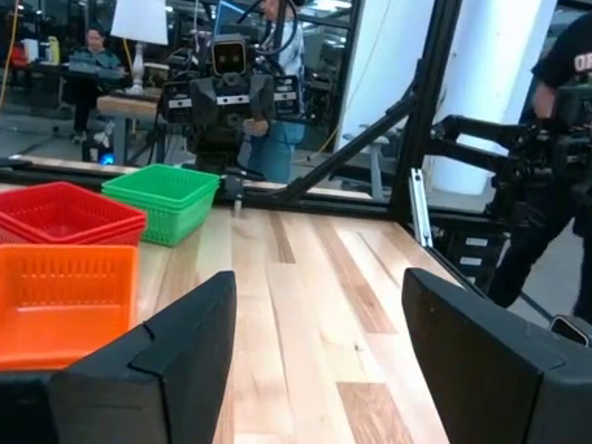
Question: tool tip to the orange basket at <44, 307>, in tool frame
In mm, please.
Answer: Left by 221 mm, down by 148 mm, forward by 225 mm.

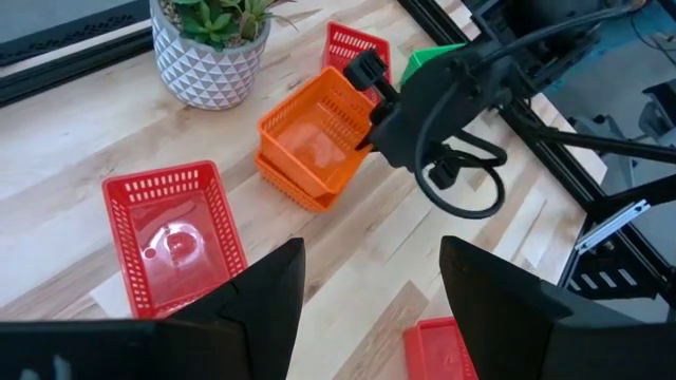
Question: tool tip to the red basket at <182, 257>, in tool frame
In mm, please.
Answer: Left by 198 mm, down by 152 mm, forward by 255 mm.

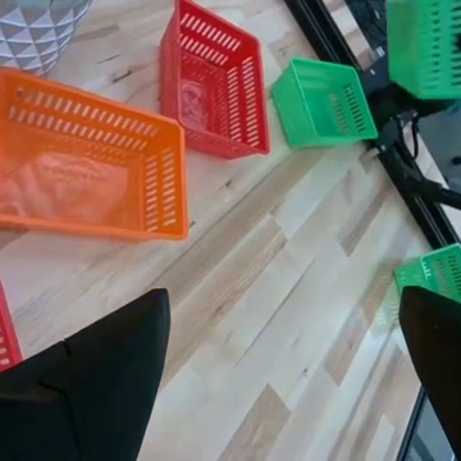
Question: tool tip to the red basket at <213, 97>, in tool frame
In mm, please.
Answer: Left by 53 mm, up by 40 mm, forward by 439 mm.

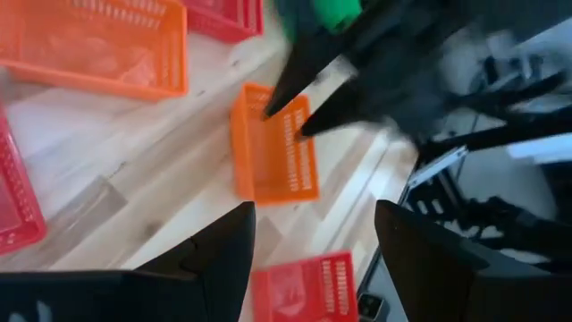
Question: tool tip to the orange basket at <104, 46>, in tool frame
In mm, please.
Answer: Left by 216 mm, up by 70 mm, forward by 246 mm.

